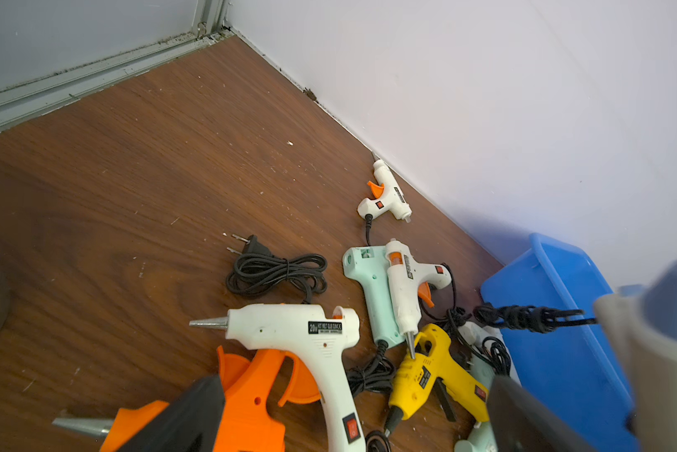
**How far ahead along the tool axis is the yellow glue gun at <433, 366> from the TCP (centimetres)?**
14.0 cm

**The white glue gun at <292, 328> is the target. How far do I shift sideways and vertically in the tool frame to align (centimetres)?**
4.2 cm to the left; 7.1 cm down

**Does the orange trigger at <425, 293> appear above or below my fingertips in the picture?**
above

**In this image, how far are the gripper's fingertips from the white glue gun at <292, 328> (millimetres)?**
122 mm

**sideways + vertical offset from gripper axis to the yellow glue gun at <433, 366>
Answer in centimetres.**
9.0 cm to the right; 17.5 cm down

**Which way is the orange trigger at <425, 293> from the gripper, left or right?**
right

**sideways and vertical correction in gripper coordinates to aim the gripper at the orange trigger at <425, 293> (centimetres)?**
9.2 cm to the right; 13.7 cm down

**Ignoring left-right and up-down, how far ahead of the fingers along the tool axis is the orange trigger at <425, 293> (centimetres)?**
20.4 cm

